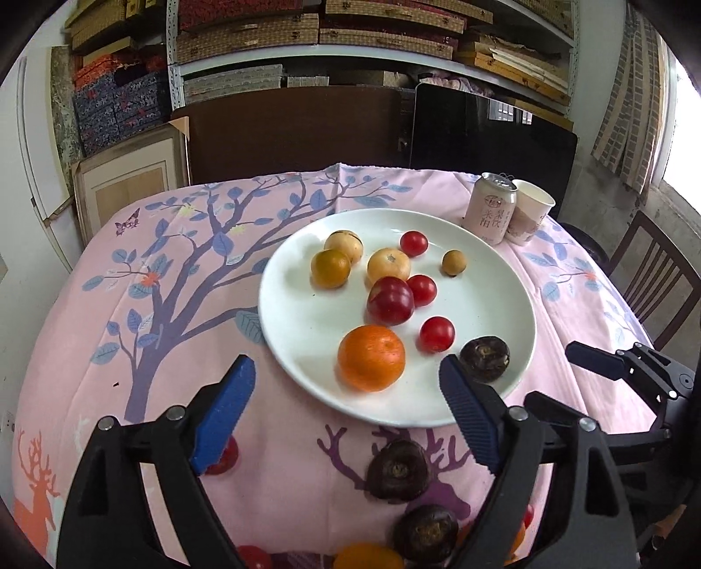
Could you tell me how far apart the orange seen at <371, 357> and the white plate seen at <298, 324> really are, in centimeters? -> 8.1 centimeters.
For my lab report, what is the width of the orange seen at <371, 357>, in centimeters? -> 4.6 centimeters.
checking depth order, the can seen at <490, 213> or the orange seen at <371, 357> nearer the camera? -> The orange.
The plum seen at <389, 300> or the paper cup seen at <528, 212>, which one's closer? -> The plum.
